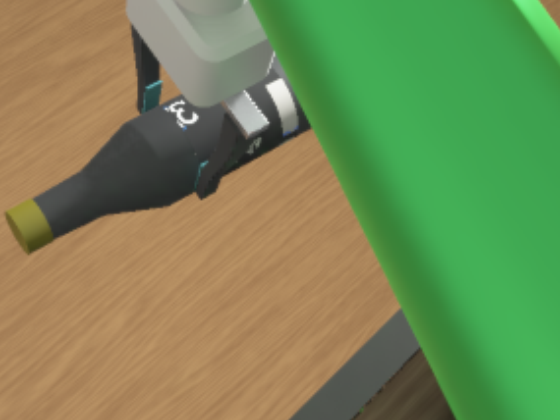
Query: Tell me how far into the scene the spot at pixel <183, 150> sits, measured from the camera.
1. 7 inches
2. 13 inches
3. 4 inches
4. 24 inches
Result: 4. 24 inches
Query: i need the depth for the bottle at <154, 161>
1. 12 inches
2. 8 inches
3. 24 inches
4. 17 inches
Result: 3. 24 inches
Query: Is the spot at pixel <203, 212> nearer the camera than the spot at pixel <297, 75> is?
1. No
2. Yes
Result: 1. No
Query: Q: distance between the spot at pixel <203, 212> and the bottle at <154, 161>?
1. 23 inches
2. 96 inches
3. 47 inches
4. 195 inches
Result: 3. 47 inches
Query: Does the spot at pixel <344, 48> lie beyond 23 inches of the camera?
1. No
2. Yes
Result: 1. No
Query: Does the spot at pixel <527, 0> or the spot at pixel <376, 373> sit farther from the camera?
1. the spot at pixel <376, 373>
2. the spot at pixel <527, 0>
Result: 1. the spot at pixel <376, 373>
